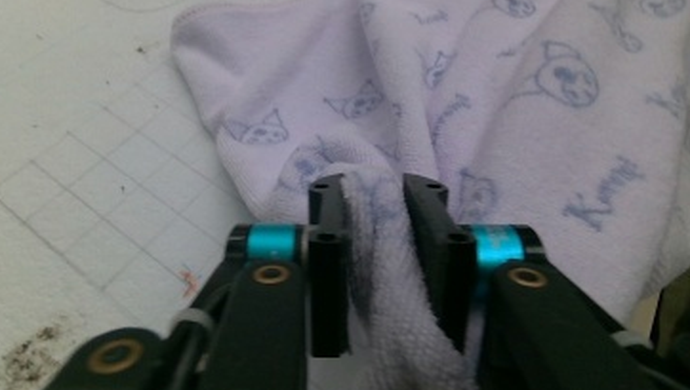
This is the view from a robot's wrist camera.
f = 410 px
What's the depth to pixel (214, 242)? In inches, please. 6.4 in
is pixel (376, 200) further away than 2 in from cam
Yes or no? yes
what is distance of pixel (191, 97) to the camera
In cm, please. 20.2 cm
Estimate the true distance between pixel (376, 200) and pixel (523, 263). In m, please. 0.037 m
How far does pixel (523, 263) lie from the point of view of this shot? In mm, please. 75 mm
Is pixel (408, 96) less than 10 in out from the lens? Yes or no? yes
